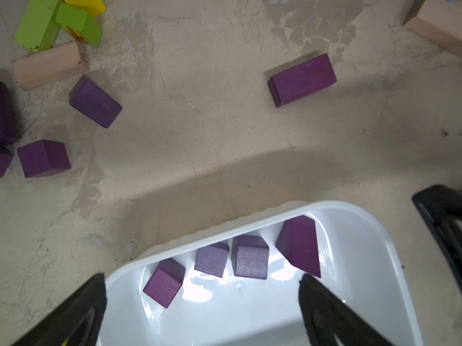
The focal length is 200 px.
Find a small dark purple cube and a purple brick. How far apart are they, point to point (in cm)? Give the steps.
Small dark purple cube: pixel (211, 258), depth ≈ 20.1 cm
Purple brick: pixel (307, 77), depth ≈ 19.6 cm
Difference across the image ≈ 19.6 cm
Depth difference = 20.1 - 19.6 = 0.5 cm
Total distance = √(difference across the image² + depth difference²) = √(19.6² + 0.5²) = 19.6 cm
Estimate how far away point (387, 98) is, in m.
0.208
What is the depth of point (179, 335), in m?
0.221
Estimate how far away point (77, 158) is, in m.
0.224
